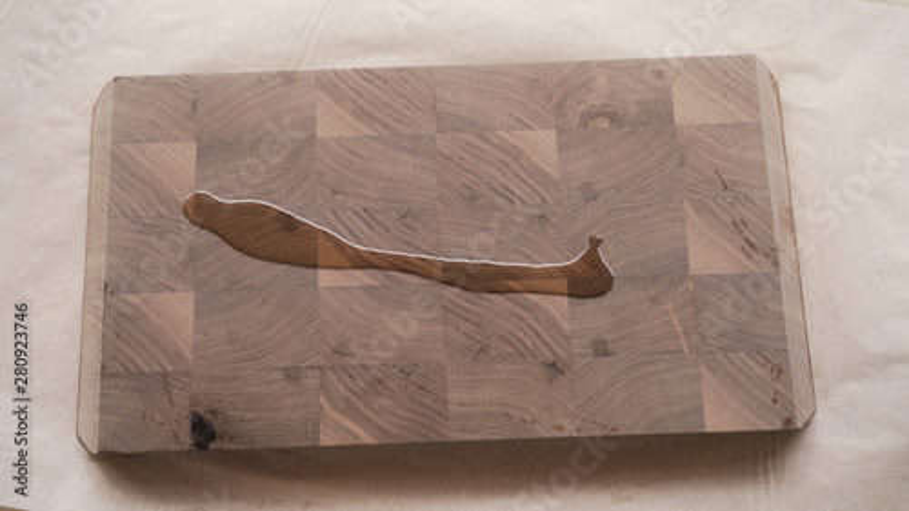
From the viewpoint of this photo, the wooden cutting board at (455, 204) is 24.5 inches away.
The spot at (731, 146) lies at roughly 24.8 inches from the camera.
From the viewpoint of this photo, the spot at (293, 122) is 24.9 inches away.
The z-distance from the camera to the spot at (286, 344) is 24.0 inches.
The spot at (448, 39) is at a depth of 26.9 inches.
